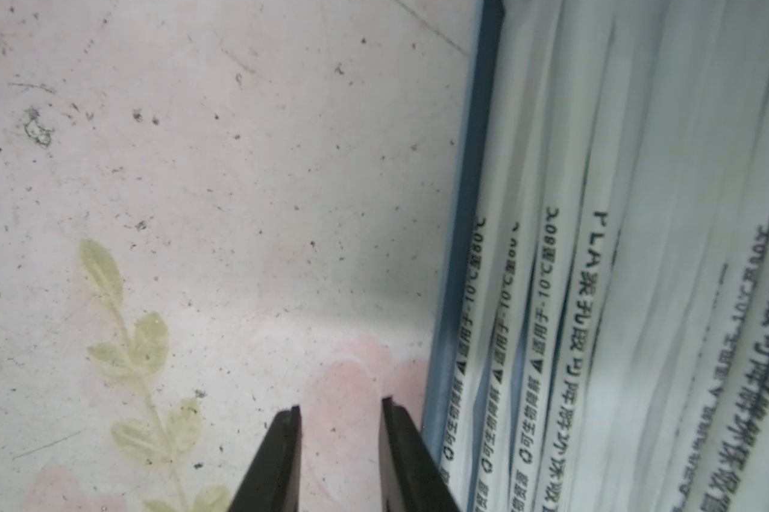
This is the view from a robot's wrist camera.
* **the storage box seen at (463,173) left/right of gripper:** right
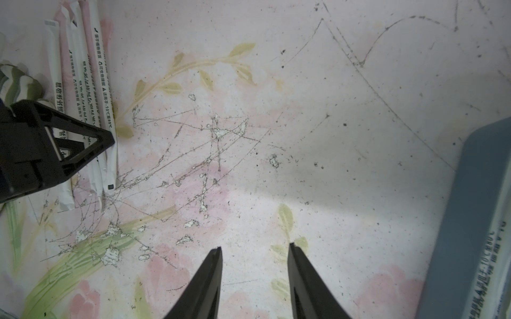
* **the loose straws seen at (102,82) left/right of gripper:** left
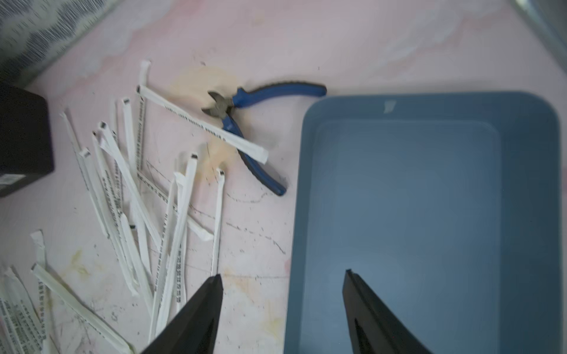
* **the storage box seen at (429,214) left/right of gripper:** right
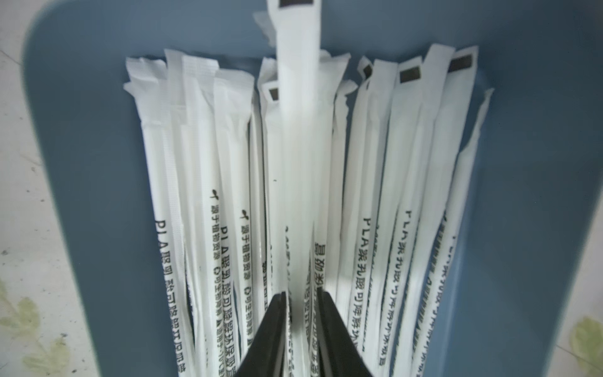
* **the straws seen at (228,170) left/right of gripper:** left
